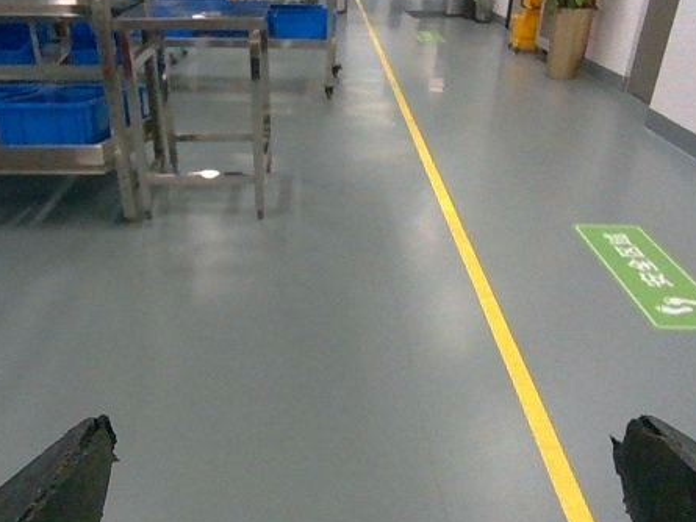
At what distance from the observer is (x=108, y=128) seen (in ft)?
8.13

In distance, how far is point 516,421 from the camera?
5.207 ft

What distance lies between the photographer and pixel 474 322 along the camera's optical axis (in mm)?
1983

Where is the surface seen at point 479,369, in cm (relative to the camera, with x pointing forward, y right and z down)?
(176.7, 36.3, 30.6)

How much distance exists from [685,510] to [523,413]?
5.305 feet

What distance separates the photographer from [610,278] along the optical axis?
89.58 inches

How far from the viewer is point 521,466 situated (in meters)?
1.45

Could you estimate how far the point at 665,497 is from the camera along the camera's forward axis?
90 mm

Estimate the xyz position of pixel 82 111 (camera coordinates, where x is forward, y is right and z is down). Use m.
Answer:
(2.236, -0.963, -0.540)

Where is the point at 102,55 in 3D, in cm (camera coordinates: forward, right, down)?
(223.7, -88.5, -74.0)

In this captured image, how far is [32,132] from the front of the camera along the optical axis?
88.65 inches

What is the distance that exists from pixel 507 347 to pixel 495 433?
14.89 inches

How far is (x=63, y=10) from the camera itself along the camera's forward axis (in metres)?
2.07

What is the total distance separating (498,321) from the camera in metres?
2.00
